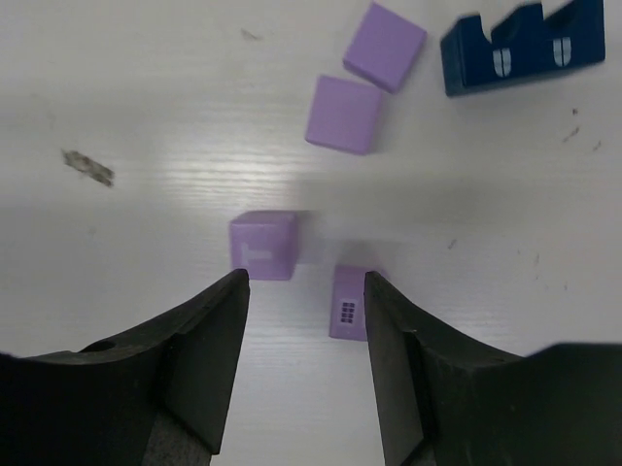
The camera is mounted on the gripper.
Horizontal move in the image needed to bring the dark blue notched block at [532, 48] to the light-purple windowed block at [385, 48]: left.
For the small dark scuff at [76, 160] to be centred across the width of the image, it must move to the right.
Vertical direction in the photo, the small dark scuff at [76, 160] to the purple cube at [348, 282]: down.
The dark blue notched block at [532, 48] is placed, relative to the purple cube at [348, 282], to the right in this shot.
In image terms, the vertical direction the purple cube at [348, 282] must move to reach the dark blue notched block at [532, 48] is up.
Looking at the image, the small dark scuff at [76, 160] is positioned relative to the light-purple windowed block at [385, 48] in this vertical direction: down.
